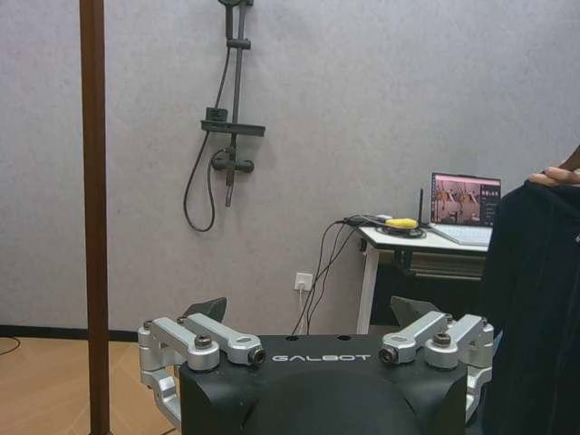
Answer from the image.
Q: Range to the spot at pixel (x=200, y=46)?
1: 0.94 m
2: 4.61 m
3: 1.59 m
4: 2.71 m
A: 3: 1.59 m
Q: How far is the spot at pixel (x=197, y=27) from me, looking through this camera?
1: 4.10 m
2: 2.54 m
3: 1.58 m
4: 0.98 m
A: 3: 1.58 m
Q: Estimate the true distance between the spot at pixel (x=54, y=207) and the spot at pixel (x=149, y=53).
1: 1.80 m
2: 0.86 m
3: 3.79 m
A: 2: 0.86 m
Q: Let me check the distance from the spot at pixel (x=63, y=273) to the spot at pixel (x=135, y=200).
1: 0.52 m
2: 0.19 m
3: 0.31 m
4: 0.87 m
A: 1: 0.52 m
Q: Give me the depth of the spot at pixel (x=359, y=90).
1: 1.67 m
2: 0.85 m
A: 1: 1.67 m
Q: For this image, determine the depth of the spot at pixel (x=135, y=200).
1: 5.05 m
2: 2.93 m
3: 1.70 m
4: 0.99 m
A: 3: 1.70 m
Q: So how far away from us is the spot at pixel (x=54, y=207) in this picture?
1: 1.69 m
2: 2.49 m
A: 1: 1.69 m
